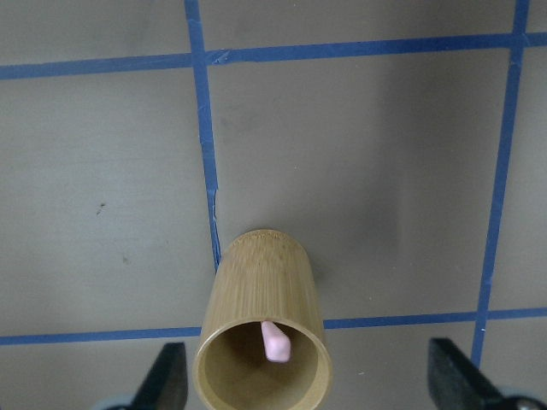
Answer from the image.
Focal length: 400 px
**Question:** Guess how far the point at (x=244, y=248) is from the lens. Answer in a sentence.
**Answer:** The camera is 0.308 m from the point at (x=244, y=248).

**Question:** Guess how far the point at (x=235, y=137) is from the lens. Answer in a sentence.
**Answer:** The camera is 0.313 m from the point at (x=235, y=137).

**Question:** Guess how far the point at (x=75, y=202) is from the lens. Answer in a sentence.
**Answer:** The camera is 0.329 m from the point at (x=75, y=202).

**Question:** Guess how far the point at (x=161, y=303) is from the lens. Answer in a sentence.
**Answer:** The camera is 0.361 m from the point at (x=161, y=303).

